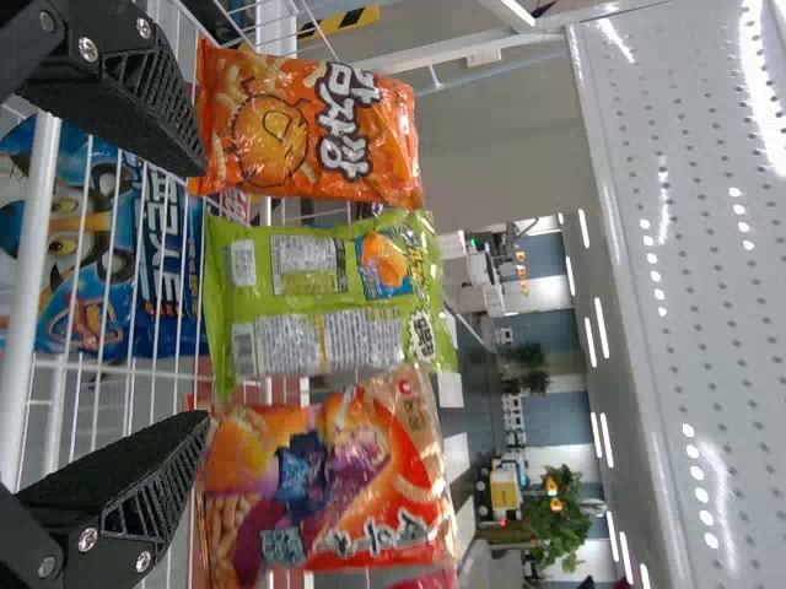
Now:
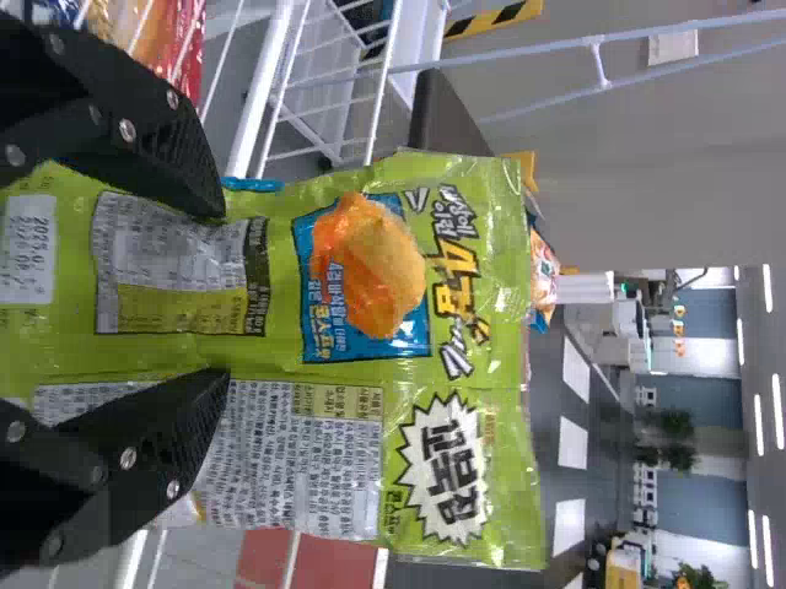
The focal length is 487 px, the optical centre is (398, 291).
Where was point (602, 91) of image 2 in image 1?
[437, 91]
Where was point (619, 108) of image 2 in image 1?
[451, 103]
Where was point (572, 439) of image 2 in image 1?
[449, 384]
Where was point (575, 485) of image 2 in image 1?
[457, 422]
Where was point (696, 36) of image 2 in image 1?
[499, 52]
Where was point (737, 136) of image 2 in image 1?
[534, 123]
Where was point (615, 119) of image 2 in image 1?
[450, 112]
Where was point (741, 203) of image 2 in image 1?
[544, 170]
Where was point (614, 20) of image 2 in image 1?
[438, 29]
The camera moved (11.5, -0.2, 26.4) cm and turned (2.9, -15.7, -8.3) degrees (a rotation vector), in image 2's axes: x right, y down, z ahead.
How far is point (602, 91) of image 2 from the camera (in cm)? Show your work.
Same point in image 1: (437, 91)
Lens distortion: small
Without the rotation = (437, 91) rotated by (-2.9, 15.7, 8.3) degrees = (604, 124)
Shift in y = 124 - 91 = 33 px
Pixels from centre = 124 - 291 = -167 px
Depth = (focal length * move down - pixels from centre * move ahead) / shift = (487 * (-0.2) - (-167) * 26.4) / 33 = (-97.4 - (-4408.8)) / 33 = 4311.4 / 33 = 130.6 cm
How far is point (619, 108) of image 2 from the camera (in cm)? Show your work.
Same point in image 1: (451, 103)
Lens distortion: small
Without the rotation = (451, 103) rotated by (-2.9, 15.7, 8.3) degrees = (619, 138)
Shift in y = 138 - 108 = 30 px
Pixels from centre = 138 - 291 = -153 px
Depth = (focal length * move down - pixels from centre * move ahead) / shift = (487 * (-0.2) - (-153) * 26.4) / 30 = (-97.4 - (-4039.2)) / 30 = 3941.8 / 30 = 131.4 cm
